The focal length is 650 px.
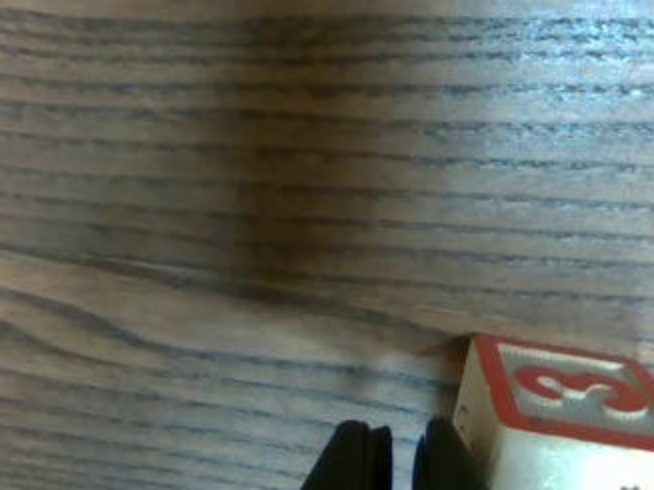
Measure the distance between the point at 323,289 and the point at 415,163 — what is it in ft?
0.087

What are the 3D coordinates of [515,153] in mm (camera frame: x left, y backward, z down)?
(-30, -102, -15)

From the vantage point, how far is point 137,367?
119 mm

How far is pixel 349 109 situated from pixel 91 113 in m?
0.042

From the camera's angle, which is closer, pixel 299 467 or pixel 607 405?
pixel 607 405

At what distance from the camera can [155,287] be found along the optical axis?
0.377ft

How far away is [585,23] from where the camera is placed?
9.5 cm

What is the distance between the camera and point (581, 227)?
4.08 inches

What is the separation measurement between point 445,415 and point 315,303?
0.031 meters

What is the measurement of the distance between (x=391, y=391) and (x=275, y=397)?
0.068 feet

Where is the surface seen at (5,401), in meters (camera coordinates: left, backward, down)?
(0.058, -0.124, 0.028)

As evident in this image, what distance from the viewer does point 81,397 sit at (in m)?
0.122

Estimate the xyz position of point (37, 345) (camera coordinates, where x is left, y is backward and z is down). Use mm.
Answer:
(51, -120, 18)

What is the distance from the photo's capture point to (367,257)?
4.30 inches

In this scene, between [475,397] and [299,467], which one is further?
[299,467]

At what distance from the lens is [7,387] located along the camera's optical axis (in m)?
0.123

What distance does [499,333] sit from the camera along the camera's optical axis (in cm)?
11.0

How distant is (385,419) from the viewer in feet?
0.384

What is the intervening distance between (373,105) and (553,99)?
0.028m

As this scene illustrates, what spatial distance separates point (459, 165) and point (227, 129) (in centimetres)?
3.8
